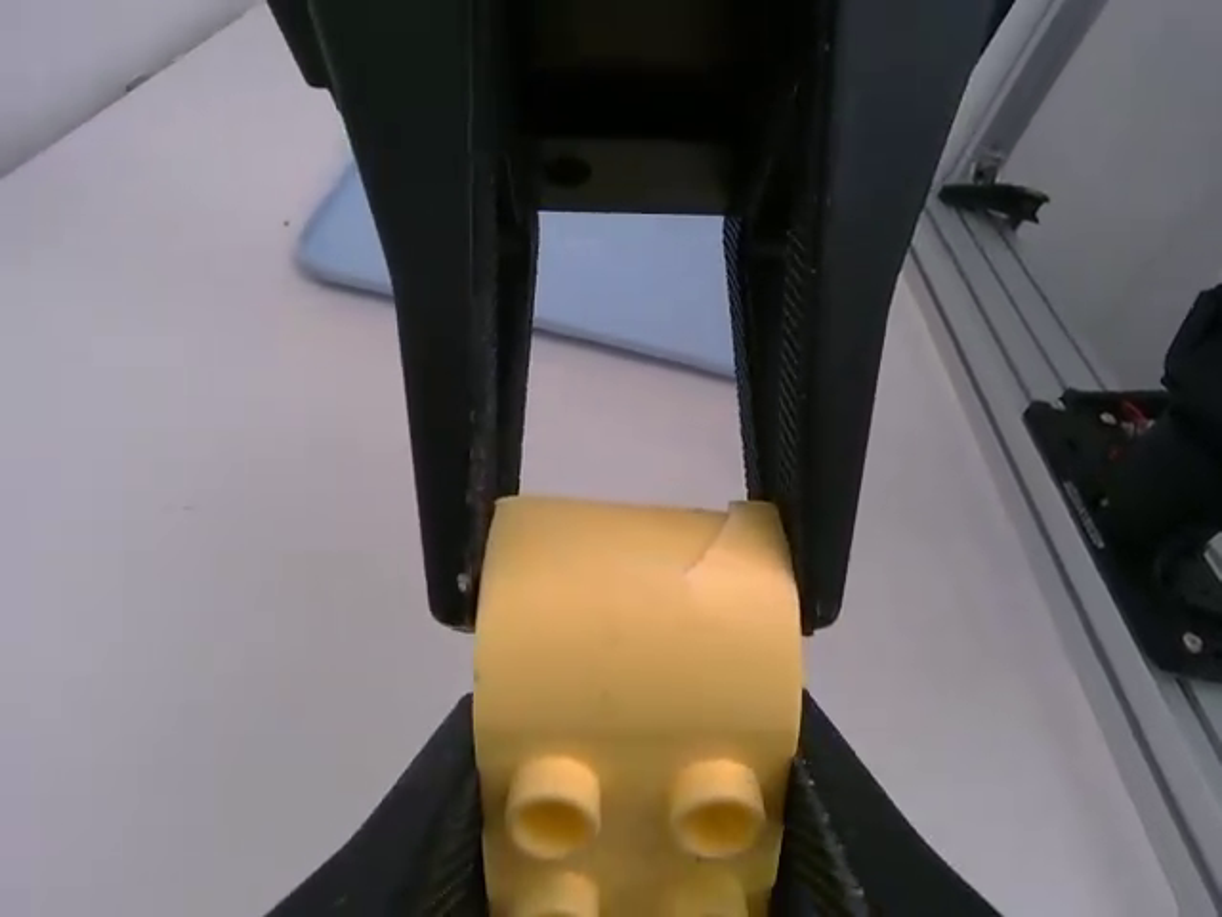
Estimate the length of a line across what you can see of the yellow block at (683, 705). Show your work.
Real span ≈ 3.2 cm
Endpoints: (474, 705), (800, 705)
Apparent span = 800 - 474 = 326 px
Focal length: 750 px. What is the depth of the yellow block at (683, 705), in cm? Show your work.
Distance = focal length * real span / apparent span = 750 * 3.2 / 326 = 7.4 cm
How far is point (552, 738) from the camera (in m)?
0.073
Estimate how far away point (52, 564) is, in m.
0.299
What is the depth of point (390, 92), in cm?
6.8
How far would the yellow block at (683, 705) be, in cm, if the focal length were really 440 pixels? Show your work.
Distance = focal length * real span / apparent span = 440 * 3.2 / 326 = 4.3 cm
